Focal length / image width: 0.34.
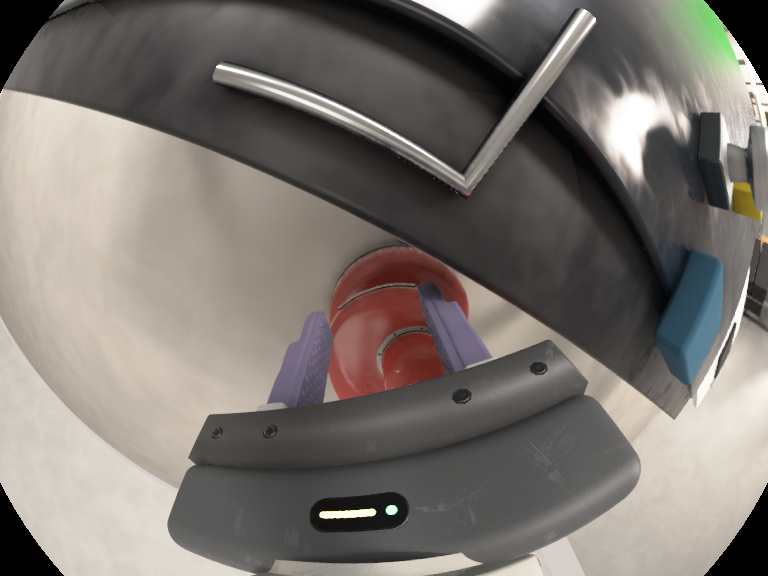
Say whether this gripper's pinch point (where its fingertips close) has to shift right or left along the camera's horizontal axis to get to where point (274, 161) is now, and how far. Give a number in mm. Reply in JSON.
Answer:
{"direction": "left", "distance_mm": 32}

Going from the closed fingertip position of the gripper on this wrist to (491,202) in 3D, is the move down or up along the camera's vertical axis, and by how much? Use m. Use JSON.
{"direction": "up", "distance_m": 0.047}

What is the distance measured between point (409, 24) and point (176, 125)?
0.097 meters

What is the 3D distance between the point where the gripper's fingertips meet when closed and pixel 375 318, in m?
0.387

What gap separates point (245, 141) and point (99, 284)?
63.88 inches

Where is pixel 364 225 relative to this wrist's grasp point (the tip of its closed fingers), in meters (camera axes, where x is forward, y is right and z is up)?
(0.699, -0.059, 0.223)

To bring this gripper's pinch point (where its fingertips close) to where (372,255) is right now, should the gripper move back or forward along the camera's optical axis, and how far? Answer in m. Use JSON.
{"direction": "forward", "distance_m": 0.643}

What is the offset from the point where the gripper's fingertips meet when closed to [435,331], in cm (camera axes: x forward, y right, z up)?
(-4.4, 2.8, -0.5)

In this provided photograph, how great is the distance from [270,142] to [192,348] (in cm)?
126.4

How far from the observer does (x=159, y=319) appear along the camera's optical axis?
88.6cm

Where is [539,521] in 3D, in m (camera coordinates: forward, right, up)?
(0.024, 0.025, -0.037)

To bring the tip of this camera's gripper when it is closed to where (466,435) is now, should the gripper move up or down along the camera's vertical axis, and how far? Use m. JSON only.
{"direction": "down", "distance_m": 0.017}

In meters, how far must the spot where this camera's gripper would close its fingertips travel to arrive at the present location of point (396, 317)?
0.391

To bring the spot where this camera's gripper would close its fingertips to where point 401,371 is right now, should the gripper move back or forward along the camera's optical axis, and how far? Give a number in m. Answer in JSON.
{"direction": "forward", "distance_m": 0.314}

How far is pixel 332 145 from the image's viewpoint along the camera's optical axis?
3.09 inches

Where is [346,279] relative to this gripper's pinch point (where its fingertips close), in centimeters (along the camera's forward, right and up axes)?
(61.8, -10.6, 3.9)

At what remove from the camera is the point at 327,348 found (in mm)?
138

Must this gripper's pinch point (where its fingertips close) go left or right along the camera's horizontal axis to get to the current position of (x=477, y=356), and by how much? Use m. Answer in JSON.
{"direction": "right", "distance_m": 0.038}

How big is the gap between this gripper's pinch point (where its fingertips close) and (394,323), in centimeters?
39.6

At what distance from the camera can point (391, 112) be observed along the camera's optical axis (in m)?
0.076
